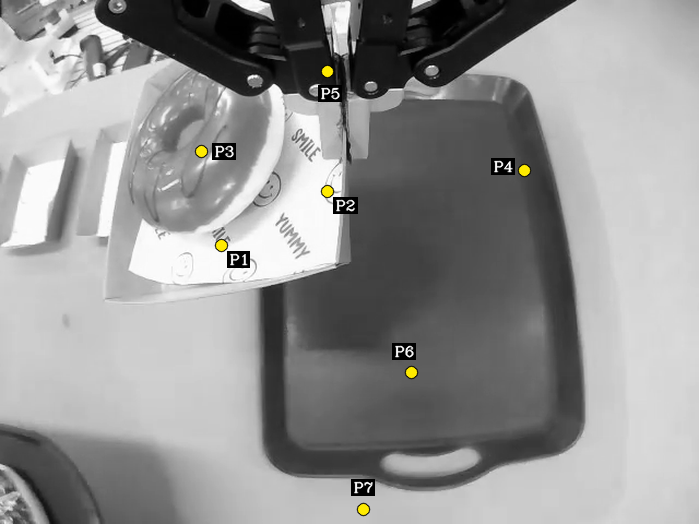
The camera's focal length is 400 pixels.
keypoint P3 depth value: 16 cm
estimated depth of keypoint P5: 10 cm
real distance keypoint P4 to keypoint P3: 34 cm
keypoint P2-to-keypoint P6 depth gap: 18 cm
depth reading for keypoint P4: 38 cm
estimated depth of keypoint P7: 31 cm
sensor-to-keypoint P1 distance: 17 cm
